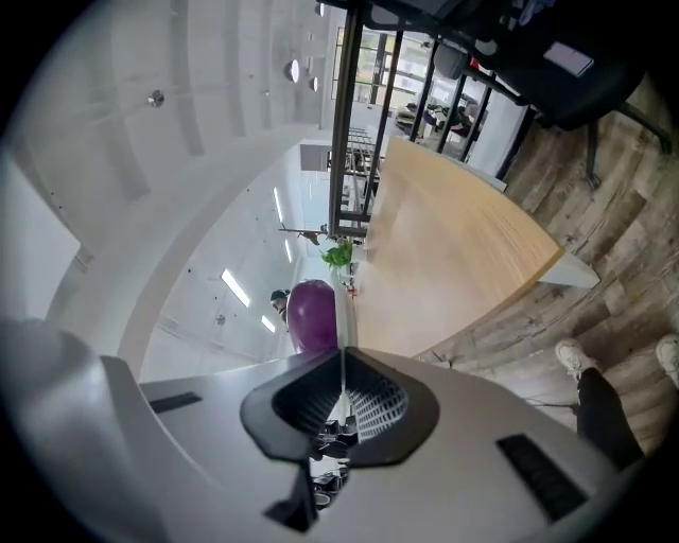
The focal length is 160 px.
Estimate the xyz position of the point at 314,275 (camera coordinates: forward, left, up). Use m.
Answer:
(6.895, 1.207, -0.173)

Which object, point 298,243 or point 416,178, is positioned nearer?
point 416,178

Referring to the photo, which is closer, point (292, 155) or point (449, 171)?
point (449, 171)

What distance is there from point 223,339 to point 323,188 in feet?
16.967

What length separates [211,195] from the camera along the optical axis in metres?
1.105

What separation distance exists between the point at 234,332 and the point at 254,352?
1.378m

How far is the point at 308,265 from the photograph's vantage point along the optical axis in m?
7.052

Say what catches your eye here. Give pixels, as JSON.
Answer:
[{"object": "purple bulge", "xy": [310, 315]}]

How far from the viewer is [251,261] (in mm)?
4432

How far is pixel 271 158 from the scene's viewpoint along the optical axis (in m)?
2.110

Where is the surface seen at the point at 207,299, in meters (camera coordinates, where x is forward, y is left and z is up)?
(2.592, 2.654, -0.558)

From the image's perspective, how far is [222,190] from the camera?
118.9 centimetres

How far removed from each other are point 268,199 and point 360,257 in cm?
556.4

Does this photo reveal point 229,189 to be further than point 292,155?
No

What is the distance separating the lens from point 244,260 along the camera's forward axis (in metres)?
4.015

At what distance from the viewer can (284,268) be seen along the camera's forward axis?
695.7cm

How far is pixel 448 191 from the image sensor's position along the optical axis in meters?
0.233

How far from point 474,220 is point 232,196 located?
6.208 feet
